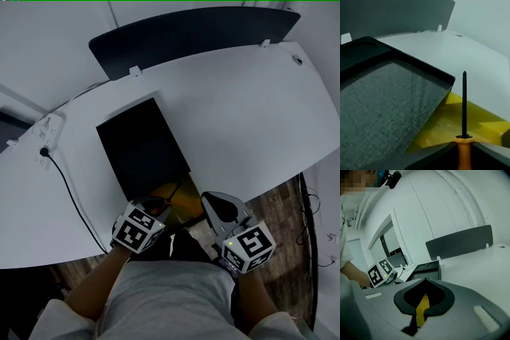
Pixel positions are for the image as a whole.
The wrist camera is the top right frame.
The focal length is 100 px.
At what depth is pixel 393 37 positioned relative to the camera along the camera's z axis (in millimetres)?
491

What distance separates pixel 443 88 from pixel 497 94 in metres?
0.224

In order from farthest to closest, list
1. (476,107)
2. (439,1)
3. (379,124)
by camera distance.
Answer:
(439,1) > (476,107) > (379,124)

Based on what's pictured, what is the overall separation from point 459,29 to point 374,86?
95.6cm

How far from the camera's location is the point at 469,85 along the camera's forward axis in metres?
0.281

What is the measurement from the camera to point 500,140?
0.146 m

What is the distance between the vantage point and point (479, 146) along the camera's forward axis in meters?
0.075

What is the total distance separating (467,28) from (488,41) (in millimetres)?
226

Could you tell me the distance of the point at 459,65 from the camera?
1.216 ft

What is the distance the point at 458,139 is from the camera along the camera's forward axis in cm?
9.5

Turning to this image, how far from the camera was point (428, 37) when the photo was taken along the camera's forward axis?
565 millimetres

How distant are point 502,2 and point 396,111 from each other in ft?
3.281

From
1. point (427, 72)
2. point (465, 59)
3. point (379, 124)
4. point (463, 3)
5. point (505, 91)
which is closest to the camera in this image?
point (379, 124)

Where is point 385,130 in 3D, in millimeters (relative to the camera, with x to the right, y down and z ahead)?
(-45, 49, 110)

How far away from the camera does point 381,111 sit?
127 millimetres

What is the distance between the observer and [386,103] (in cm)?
13.7

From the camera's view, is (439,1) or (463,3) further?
(463,3)

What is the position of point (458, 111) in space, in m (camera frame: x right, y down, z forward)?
(0.064, 0.055, 0.193)

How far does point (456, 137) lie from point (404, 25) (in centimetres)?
56.6

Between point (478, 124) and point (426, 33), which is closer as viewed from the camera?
point (478, 124)

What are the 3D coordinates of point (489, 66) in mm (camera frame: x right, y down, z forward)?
(312, -102, 430)

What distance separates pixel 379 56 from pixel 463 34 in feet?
2.939
